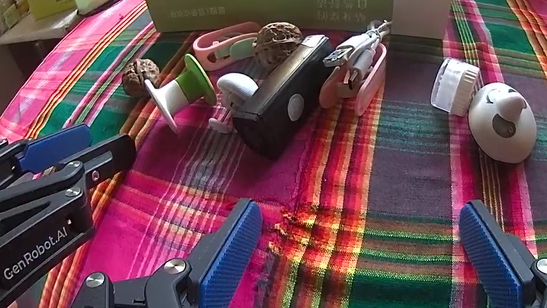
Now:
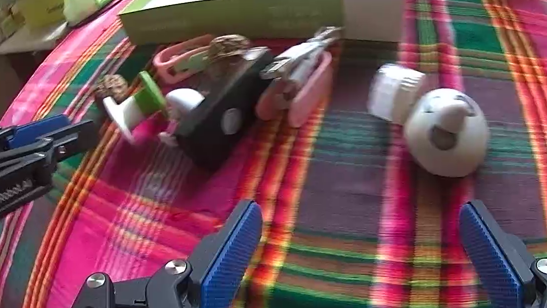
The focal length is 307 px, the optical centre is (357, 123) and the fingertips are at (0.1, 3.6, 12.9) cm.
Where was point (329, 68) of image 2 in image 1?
[384, 60]
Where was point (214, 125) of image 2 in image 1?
[278, 110]
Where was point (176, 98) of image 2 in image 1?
[232, 83]
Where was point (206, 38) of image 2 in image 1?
[248, 25]
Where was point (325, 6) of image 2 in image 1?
[373, 0]
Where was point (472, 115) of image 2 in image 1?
[524, 107]
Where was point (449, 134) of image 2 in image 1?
[509, 123]
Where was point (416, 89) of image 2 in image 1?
[475, 82]
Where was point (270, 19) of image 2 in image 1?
[316, 9]
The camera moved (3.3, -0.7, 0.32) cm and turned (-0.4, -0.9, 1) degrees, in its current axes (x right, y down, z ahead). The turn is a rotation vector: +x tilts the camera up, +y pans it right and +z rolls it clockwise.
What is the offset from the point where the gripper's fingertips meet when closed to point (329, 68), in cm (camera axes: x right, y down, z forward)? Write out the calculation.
Match in image 1: (384, 60)
Lens distortion: small
With the camera's turn undone = (384, 60) rotated by (0.4, 0.9, -1) degrees = (388, 57)
Parallax in x = 388 - 329 = 59 px
Pixels from centre = 388 - 357 = 31 px
Depth = (focal length * move right - pixels from centre * move ahead) / parallax = (307 * 3.3 - 31 * 0.32) / 59 = (1013.1 - 9.92) / 59 = 1003.18 / 59 = 17.0 cm
Right of the camera = (x - centre x) * depth / focal length = (329 - 357) * 17.0 / 307 = -1.6 cm
Down from the camera = (y - centre y) * depth / focal length = (68 - 123) * 17.0 / 307 = -3.0 cm
From the fingertips = (right, down, depth) - fingertips = (-1.6, -3.0, 17.0) - (0.1, 3.6, 12.9) = (-1.7, -6.6, 4.1) cm
If I closed now, would that point be between the fingertips? no
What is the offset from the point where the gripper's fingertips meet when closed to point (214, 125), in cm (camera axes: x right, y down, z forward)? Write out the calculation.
Match in image 1: (278, 110)
Lens distortion: too large to triangulate
Depth ~ 12.9 cm
Right of the camera ~ -6.5 cm
Down from the camera ~ 0.1 cm
From the fingertips = (right, down, depth) - fingertips = (-6.5, 0.1, 12.9) - (0.1, 3.6, 12.9) = (-6.6, -3.5, 0.0) cm
If I closed now, would that point be between the fingertips? no
